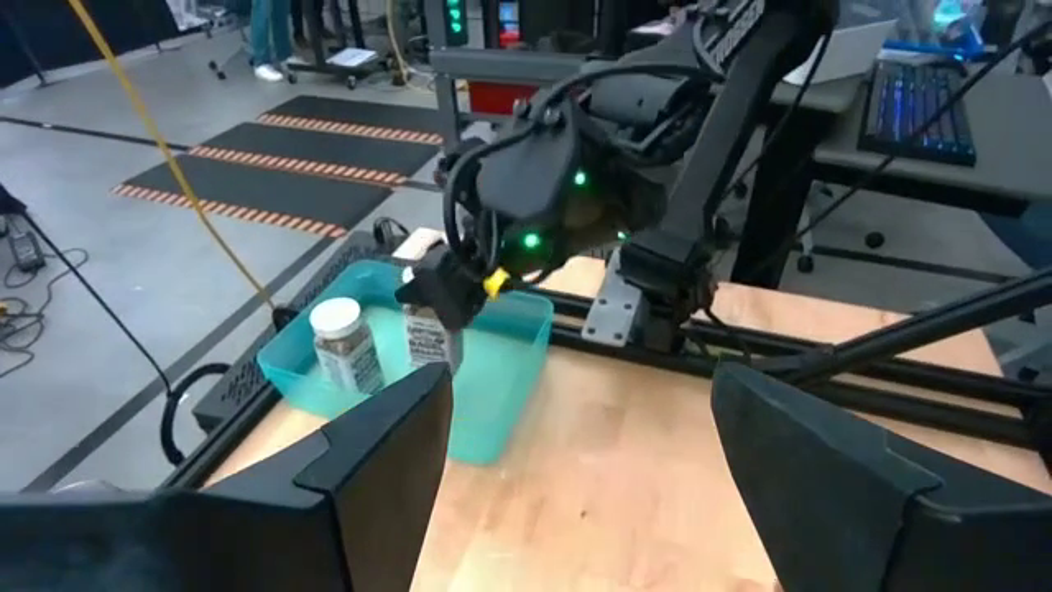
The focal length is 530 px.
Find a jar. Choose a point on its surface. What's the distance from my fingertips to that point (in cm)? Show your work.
Where the fingertips would meet: at (579, 394), depth ≈ 11.0 cm
Jar: at (346, 347), depth ≈ 49.7 cm
Ahead = object depth - fingertip depth = 49.7 - 11.0 = 38.7 cm
Right of the fingertips ≈ -18.2 cm
Down from the fingertips ≈ 2.4 cm
Distance = √(ahead² + right² + down²) = √(38.7² + (-18.2)² + 2.4²) = 42.8 cm
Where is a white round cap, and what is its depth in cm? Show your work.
Location: (337, 313)
Opposite edges: (309, 319), (359, 319)
Apparent span = 359 - 309 = 50 px
Actual span ≈ 4.7 cm
Depth = focal length · actual span / apparent span = 530 · 4.7 / 50 = 49.8 cm
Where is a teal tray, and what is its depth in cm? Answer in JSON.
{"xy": [510, 331], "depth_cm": 61.5}
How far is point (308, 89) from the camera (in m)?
4.03
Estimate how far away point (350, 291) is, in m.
0.64
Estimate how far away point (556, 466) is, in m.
0.49
